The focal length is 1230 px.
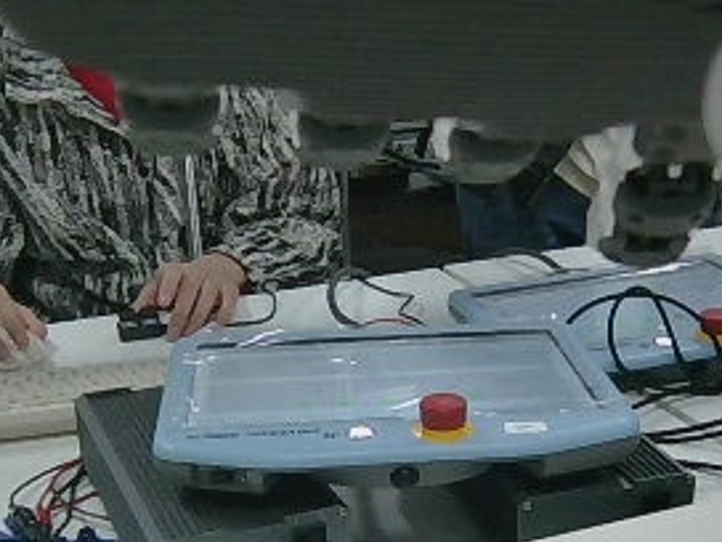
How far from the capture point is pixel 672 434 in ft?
3.041

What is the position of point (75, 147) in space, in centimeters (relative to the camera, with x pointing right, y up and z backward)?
(-32.8, 14.0, -144.1)

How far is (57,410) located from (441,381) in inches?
13.16

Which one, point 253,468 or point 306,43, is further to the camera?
point 253,468

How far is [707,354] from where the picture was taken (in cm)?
102.1

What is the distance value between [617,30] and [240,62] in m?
0.029

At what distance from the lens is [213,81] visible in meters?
0.100

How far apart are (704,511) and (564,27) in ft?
2.021

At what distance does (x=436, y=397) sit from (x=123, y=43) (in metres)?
0.645

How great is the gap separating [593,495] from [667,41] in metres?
0.670

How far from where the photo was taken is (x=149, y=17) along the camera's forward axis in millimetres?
93

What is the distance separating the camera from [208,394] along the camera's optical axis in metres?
0.801

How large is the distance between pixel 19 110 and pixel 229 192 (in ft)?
0.854

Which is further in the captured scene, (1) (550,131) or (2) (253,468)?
(2) (253,468)

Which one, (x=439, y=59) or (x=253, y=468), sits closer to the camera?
(x=439, y=59)

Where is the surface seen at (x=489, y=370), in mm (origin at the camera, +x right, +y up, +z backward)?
(88, -68, -832)

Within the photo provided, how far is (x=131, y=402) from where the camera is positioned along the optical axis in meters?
0.878

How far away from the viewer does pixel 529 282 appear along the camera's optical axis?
1.217 m

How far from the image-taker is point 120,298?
1.440 metres

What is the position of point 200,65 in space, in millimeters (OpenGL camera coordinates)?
(-12, 16, -98)

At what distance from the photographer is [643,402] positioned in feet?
3.237
